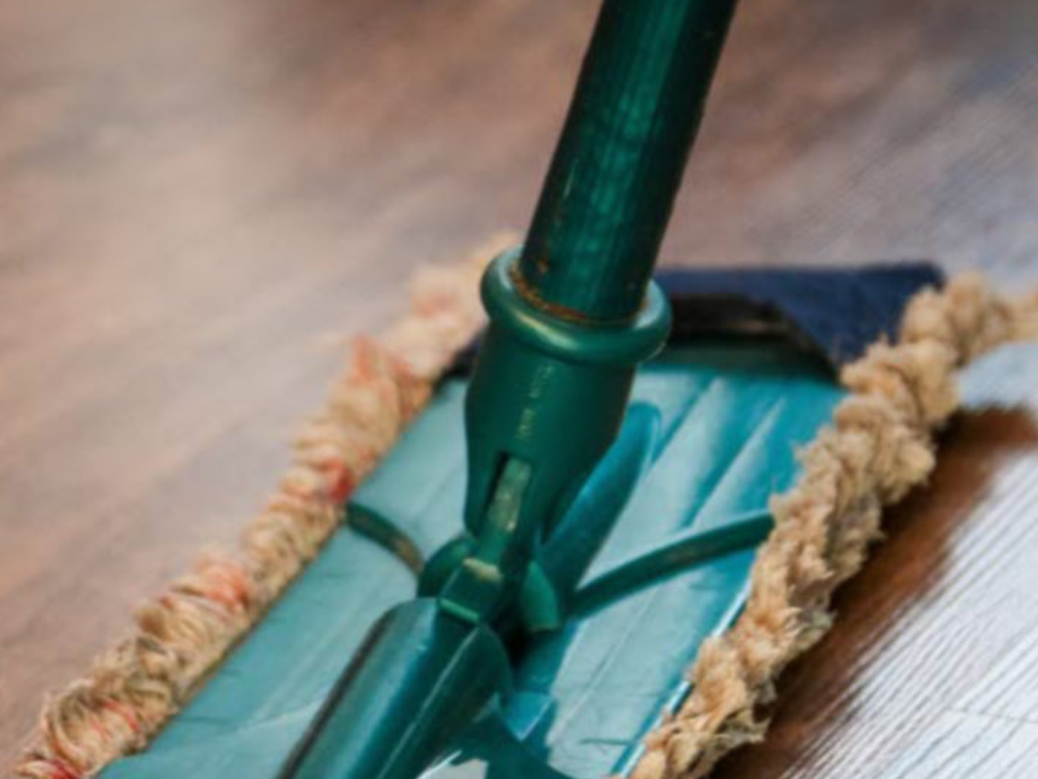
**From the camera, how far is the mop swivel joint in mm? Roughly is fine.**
Around 992 mm.

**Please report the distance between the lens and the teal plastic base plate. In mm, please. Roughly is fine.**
Maybe 961 mm.

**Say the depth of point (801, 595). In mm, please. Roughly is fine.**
It's about 1026 mm away.

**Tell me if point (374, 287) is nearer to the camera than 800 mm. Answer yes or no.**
no

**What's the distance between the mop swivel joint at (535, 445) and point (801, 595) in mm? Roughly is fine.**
Close to 86 mm.

